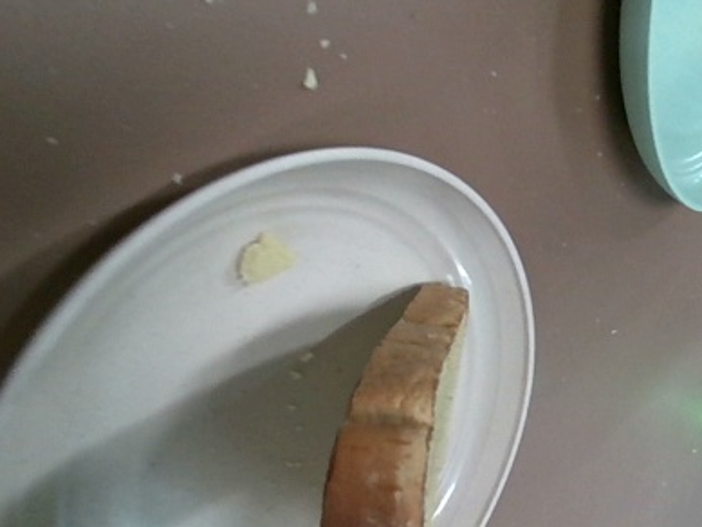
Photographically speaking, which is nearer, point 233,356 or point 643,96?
point 233,356

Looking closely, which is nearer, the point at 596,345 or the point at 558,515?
the point at 596,345

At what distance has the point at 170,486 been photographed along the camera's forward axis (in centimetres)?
18.9

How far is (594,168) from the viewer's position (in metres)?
0.317

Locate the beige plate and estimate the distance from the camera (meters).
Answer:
(107, 493), 0.176 meters

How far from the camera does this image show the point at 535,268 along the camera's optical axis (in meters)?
0.308

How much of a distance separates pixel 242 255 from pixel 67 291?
46 mm

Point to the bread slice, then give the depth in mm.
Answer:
(388, 475), 125 mm

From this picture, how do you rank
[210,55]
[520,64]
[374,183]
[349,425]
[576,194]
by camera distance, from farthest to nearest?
[576,194] → [520,64] → [374,183] → [210,55] → [349,425]

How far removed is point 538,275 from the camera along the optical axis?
0.310 m

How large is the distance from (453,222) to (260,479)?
0.107 metres

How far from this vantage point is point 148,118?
183 millimetres

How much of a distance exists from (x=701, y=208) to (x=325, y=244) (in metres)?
0.223

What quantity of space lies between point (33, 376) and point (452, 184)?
13.2 cm

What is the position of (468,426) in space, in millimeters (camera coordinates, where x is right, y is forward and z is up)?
(49, 282, -68)

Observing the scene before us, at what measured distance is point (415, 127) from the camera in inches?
9.49

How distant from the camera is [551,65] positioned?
10.94 inches

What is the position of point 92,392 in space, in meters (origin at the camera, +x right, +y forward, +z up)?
(-0.061, 0.171, -0.031)

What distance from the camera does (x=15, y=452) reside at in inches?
6.30
